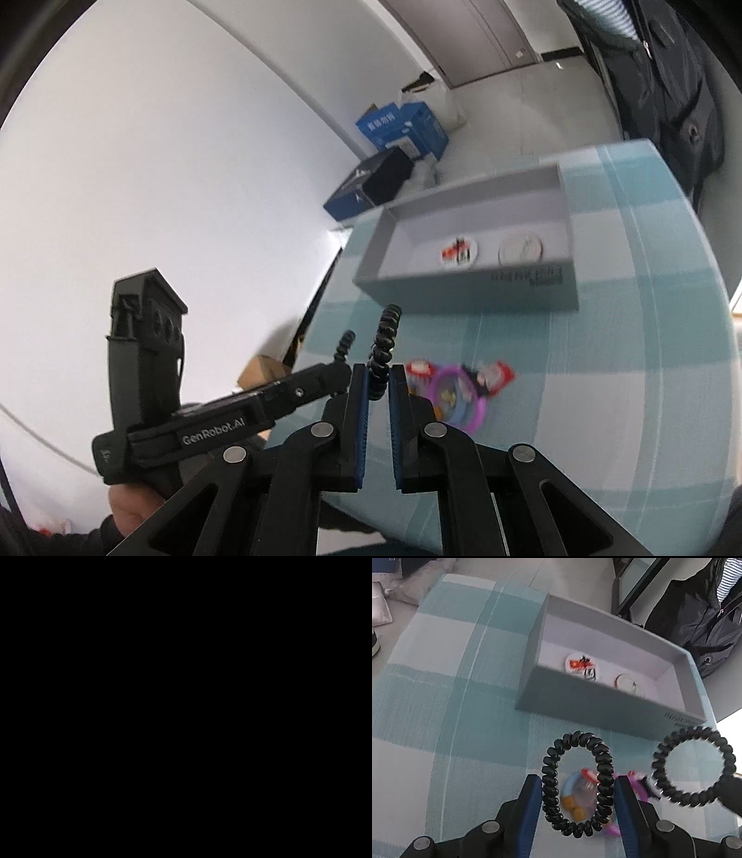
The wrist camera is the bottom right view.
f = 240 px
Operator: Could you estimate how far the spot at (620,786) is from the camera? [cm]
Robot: 10.3 centimeters.
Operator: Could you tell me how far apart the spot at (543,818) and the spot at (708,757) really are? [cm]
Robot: 24.5 centimeters.
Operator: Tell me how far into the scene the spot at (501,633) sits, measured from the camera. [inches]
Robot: 9.6 inches.
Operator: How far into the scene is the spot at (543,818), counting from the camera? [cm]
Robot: 16.8 centimeters.
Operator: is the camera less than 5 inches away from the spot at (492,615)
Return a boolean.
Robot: False
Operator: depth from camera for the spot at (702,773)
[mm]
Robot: 254 millimeters.
